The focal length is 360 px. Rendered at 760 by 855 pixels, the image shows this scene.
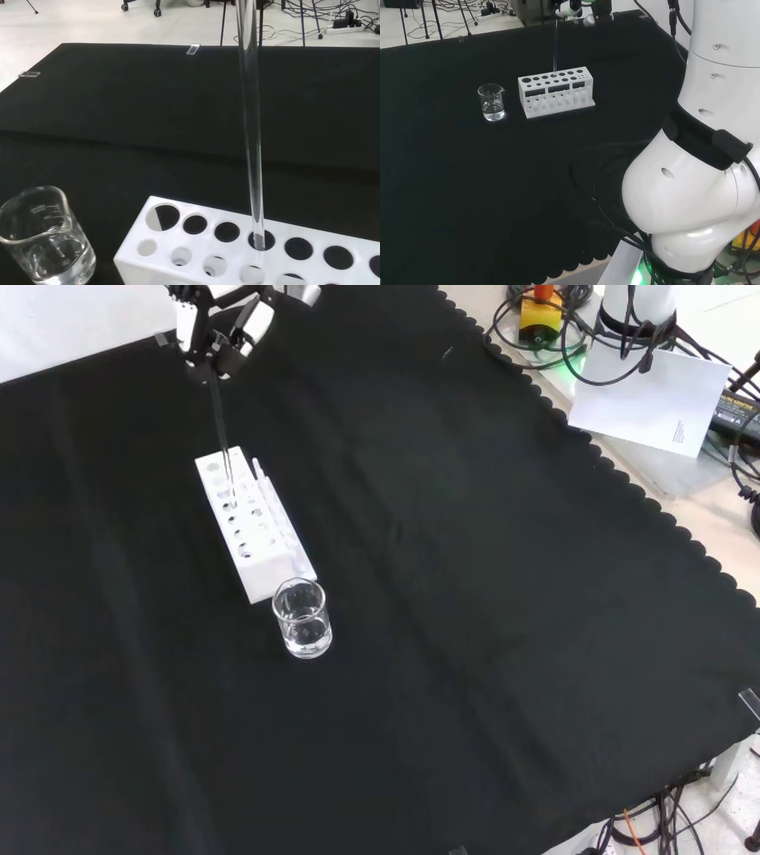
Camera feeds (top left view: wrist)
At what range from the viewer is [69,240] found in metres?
0.356

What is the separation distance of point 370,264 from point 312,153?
9.29 inches

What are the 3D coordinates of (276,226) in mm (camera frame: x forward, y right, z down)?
(300, 69, 69)

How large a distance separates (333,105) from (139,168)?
1.028 ft

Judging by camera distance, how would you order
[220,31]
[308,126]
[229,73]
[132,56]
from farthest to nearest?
[220,31], [132,56], [229,73], [308,126]

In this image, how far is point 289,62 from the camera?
2.259ft

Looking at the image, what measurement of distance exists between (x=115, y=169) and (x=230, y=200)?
173 mm

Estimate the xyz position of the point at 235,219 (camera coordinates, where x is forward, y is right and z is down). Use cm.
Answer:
(31.0, 3.8, 6.5)

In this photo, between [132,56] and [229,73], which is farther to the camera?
[132,56]

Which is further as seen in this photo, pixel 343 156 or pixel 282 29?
pixel 282 29

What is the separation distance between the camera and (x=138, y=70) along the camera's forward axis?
73.9 cm

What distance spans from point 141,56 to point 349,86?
16.66 inches

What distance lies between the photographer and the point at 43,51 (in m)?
2.795

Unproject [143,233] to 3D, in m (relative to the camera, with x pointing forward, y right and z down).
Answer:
(0.311, -0.041, 0.077)

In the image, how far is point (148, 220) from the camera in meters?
0.327

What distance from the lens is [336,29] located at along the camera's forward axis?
2.589 m

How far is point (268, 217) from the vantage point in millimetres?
418

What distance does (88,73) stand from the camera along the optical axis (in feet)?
2.478

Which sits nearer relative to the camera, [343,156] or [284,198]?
[284,198]

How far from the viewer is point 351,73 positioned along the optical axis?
2.077 ft

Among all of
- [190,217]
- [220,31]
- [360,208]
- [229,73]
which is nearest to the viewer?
[190,217]

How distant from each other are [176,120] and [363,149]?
0.276 metres

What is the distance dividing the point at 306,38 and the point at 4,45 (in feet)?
7.876
